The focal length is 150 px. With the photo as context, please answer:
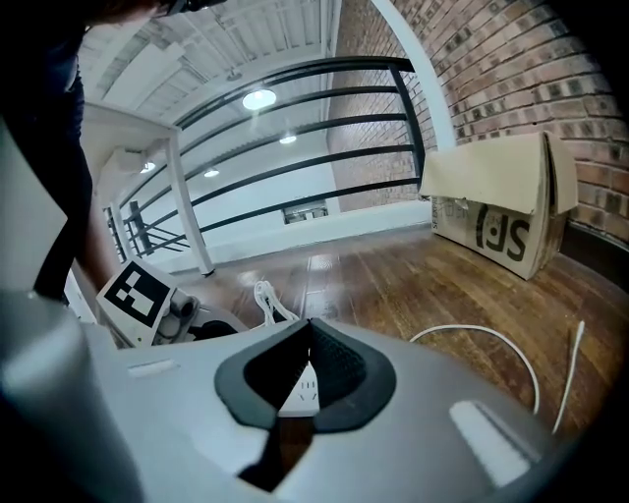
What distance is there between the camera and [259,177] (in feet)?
2.287

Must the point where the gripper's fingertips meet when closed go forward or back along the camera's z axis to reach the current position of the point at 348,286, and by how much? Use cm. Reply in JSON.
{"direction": "forward", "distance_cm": 24.5}

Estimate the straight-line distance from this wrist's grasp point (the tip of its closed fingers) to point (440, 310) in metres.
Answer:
0.258

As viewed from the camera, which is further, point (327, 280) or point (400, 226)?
point (400, 226)

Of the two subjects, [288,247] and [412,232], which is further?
[288,247]

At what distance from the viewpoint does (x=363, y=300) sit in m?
0.293

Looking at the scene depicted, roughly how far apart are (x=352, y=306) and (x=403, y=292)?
11.4cm

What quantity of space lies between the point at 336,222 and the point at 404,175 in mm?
962

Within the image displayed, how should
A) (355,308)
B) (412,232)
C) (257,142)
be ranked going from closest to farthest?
(355,308), (412,232), (257,142)

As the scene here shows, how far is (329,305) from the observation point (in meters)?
0.304

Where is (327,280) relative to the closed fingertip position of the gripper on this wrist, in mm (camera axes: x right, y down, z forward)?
(47, 38, 290)

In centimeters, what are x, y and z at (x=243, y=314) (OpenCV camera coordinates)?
(-17.0, 16.5, 32.3)

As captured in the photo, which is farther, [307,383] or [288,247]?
[288,247]

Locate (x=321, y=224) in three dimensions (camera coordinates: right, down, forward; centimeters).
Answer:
(4.1, -10.7, 69.5)

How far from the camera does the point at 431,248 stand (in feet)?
1.343

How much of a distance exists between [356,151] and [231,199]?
0.783 m

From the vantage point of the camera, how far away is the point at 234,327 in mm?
172

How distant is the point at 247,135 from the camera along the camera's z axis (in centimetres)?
70.1

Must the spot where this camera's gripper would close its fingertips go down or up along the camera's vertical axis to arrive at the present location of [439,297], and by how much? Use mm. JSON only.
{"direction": "down", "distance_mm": 45}

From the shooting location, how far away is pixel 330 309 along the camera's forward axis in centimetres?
28.9

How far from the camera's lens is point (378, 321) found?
0.230 meters

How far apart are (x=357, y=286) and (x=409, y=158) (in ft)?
3.949

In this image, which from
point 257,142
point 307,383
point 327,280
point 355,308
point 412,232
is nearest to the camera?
point 307,383

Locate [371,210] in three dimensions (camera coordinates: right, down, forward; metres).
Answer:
(0.284, -0.176, 0.676)

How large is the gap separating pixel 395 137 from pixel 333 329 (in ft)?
5.037

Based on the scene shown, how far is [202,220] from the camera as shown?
2.837 feet

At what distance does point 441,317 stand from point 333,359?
238 mm
